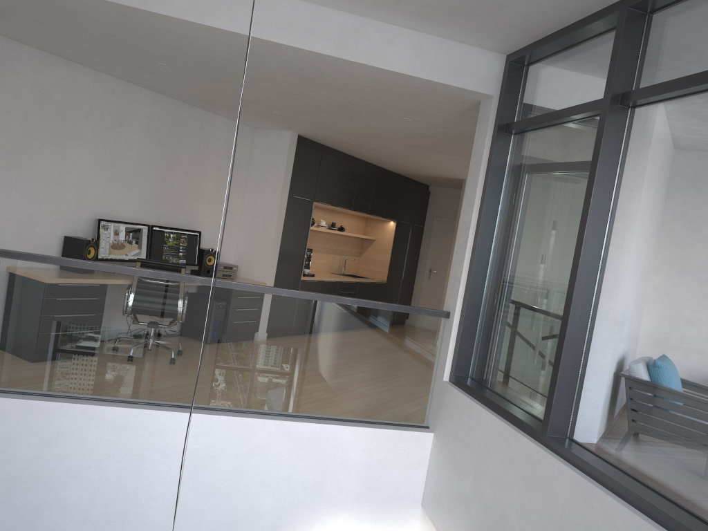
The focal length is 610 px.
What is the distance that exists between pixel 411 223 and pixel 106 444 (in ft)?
26.1

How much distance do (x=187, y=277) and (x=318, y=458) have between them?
1.57 metres

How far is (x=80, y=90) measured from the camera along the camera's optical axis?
583cm

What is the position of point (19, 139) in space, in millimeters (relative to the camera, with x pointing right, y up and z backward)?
(-2954, 1115, -5417)

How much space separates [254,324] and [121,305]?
877 mm

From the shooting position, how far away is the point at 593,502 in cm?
280

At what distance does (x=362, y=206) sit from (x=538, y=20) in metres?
6.00

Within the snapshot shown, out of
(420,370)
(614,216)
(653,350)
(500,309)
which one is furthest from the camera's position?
(420,370)

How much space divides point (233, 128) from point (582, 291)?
5.52m

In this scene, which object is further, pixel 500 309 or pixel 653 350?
pixel 500 309

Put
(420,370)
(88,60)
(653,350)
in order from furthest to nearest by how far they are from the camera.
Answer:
(88,60), (420,370), (653,350)

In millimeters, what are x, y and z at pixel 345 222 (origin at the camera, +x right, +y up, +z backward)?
(-146, 730, -10364)

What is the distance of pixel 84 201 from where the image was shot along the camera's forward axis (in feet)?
19.9

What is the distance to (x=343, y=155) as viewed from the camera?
8.96 metres

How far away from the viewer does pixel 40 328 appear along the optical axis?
3890 millimetres

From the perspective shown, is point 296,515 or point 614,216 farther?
point 296,515

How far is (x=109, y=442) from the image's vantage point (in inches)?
156

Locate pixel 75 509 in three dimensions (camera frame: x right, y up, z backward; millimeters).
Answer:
(-1791, -1573, -3945)

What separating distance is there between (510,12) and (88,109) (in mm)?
4187

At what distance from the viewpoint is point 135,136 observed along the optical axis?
6.45 m

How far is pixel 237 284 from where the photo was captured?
4.15 m

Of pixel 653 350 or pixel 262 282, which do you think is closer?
pixel 653 350

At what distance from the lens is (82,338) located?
13.0 ft
